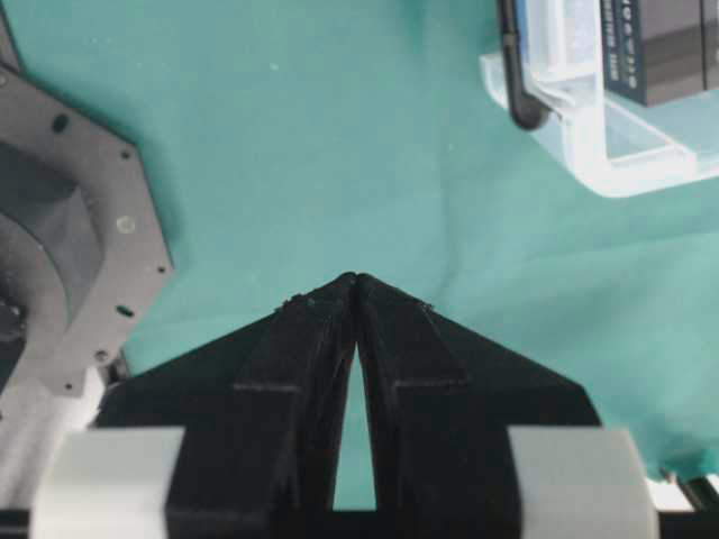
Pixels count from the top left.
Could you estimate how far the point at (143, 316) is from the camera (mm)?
around 481 mm
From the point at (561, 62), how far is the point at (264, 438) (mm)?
around 249 mm
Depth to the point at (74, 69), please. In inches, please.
around 16.3 in
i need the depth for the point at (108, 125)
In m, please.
around 0.430 m
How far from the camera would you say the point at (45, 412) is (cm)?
around 50.9 cm
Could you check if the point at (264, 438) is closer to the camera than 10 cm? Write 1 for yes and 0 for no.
1
